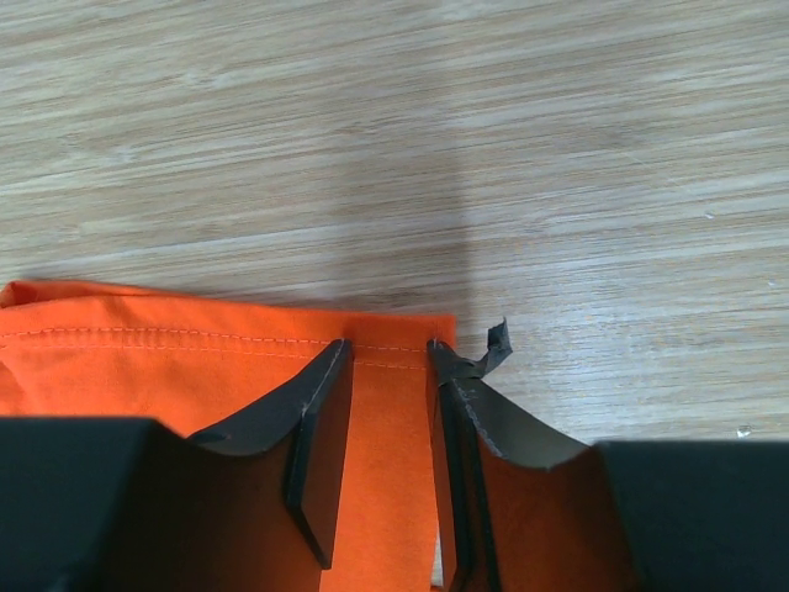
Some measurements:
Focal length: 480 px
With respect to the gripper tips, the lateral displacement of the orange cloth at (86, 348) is 10 cm left.
